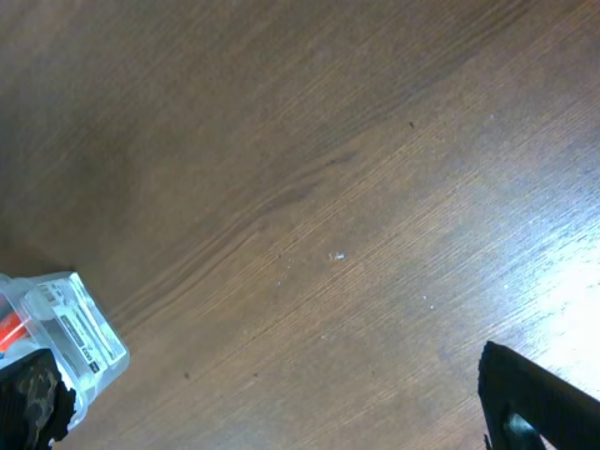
The left/right gap between the gripper fingers and the container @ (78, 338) measures 0.150 meters left.
The left/right gap between the gripper fingers and the orange tube @ (9, 331) measures 0.223 meters left.
The container has a depth from the camera of 0.343 meters.
